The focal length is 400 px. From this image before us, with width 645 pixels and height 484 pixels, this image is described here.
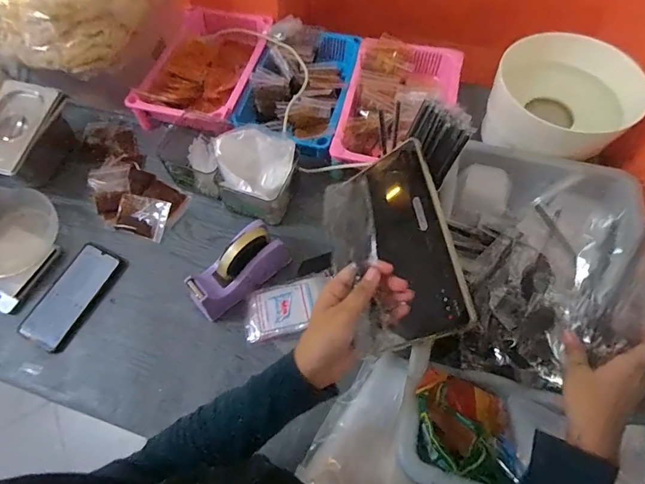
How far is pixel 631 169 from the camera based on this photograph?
658 millimetres

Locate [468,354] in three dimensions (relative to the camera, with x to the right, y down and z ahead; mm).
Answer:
(182, 141, 506)

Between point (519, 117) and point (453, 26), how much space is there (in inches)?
15.28

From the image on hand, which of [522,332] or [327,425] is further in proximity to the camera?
[327,425]

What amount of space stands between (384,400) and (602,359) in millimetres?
255

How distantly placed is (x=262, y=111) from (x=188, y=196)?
225mm

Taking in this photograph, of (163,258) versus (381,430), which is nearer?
(381,430)

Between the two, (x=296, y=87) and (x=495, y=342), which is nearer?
(x=495, y=342)

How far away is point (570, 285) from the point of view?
0.448 metres

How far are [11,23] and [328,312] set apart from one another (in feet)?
2.389

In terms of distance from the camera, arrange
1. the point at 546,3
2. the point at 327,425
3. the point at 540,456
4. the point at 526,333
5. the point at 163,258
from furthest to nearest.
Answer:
1. the point at 546,3
2. the point at 163,258
3. the point at 327,425
4. the point at 526,333
5. the point at 540,456

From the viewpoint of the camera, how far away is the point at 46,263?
63.6 cm

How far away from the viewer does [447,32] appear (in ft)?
3.080

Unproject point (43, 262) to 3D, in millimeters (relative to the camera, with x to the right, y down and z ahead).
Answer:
(-464, 33, 635)

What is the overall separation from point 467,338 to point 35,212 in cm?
73.2

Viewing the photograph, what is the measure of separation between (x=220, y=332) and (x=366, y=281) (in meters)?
0.347

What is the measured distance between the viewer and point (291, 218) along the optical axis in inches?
26.73

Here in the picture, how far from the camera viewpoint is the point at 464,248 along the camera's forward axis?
1.832ft

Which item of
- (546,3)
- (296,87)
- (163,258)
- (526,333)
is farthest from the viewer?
(546,3)

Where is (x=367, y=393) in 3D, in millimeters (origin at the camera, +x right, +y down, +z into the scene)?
(60, 207, 542)

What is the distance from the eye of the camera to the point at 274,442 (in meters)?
0.542

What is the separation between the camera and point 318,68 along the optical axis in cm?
77.7

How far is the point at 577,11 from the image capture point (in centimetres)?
85.5
